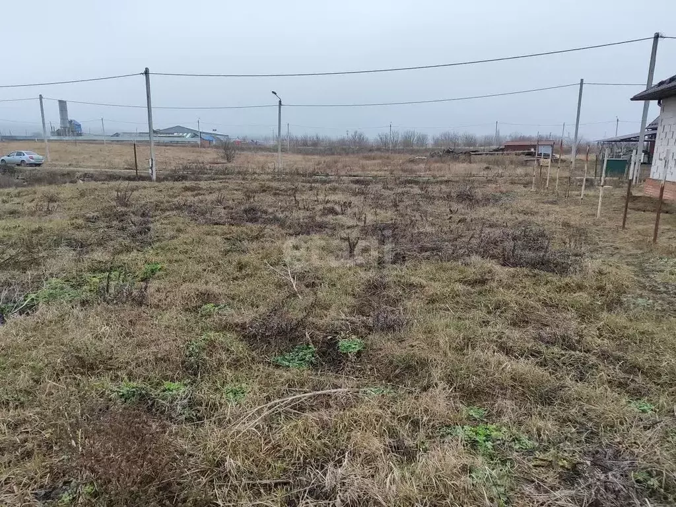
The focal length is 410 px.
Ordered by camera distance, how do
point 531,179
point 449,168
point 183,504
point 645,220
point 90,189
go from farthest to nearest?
point 449,168
point 531,179
point 90,189
point 645,220
point 183,504

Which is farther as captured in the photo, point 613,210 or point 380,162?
point 380,162

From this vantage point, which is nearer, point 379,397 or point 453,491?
point 453,491

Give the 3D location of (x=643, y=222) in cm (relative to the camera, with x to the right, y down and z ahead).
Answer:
(754, -76, 1019)

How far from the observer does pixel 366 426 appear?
288cm

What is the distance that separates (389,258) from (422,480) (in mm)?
4909

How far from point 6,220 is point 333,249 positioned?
317 inches

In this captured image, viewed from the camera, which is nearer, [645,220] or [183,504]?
[183,504]

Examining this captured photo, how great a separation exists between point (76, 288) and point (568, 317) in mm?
6240

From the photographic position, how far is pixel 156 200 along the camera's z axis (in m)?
13.1

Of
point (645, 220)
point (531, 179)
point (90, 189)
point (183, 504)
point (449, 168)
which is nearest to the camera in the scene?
point (183, 504)

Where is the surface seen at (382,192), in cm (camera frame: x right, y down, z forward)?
(176, -241, 1634)

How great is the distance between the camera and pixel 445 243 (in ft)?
26.6

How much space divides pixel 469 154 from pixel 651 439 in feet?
135

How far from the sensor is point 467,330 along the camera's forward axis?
4.41m

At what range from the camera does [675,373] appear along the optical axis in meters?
3.61

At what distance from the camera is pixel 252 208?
1193cm

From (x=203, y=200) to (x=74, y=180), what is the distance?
10.4 m

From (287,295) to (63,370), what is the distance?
2558 mm

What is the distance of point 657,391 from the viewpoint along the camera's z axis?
3.43 meters

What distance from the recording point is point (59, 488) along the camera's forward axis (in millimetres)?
2393

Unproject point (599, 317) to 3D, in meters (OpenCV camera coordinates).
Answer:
(3.01, 0.74, 4.75)

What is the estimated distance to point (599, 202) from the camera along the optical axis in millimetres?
10625
